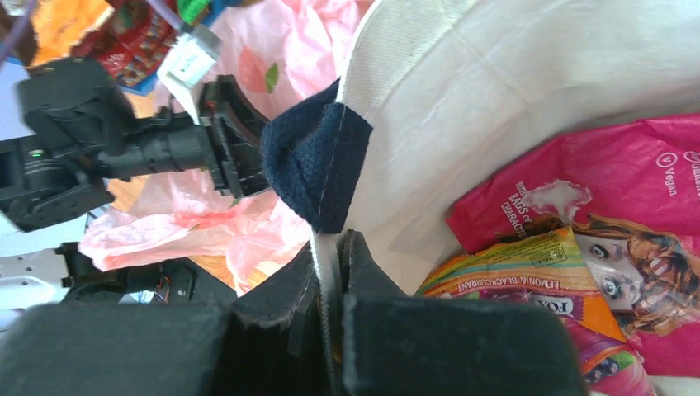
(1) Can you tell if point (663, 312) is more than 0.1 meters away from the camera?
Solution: yes
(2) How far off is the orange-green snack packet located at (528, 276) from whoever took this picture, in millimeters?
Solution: 192 millimeters
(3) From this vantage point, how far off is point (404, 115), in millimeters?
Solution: 148 millimeters
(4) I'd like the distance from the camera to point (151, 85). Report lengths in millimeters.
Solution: 623 millimeters
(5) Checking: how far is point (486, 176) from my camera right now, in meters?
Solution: 0.219 meters
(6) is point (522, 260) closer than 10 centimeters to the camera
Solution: no
